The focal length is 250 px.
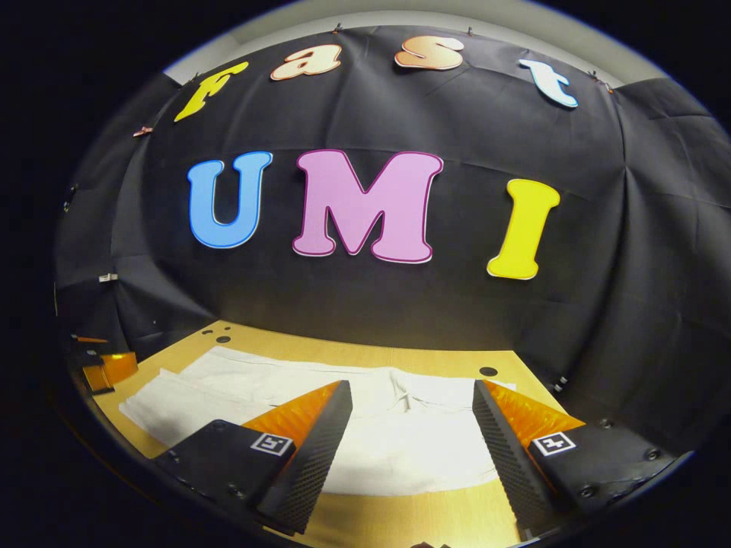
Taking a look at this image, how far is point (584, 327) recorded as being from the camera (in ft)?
1.85

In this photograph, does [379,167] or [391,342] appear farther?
[391,342]

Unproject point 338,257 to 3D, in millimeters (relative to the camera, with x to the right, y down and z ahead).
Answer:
(-67, -45, 593)

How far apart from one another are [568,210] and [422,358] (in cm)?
66.0

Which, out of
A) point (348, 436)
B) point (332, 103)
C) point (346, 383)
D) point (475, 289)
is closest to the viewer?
point (346, 383)

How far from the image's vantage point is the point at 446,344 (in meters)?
0.68

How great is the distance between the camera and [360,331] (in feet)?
2.23

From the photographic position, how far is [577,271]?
1.801 feet

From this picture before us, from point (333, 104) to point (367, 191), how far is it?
28.3cm

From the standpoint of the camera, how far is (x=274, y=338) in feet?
2.29

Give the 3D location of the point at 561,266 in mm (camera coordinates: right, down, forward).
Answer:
(576, -32, 552)

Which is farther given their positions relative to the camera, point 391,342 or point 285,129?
point 391,342

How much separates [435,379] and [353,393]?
0.21 meters

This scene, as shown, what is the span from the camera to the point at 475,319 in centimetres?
64.1

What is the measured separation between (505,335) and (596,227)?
512 mm

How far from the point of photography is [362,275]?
1.992 feet

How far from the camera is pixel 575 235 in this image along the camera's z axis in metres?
0.51

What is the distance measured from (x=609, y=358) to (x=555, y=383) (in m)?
0.25

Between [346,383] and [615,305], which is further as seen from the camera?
[615,305]

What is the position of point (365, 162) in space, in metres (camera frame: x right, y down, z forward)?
(-0.011, -0.285, 0.501)

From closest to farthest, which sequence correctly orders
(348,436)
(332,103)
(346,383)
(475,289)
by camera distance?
(346,383) → (348,436) → (332,103) → (475,289)

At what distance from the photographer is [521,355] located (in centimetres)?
68.0

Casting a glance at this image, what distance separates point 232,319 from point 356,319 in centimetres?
43.4
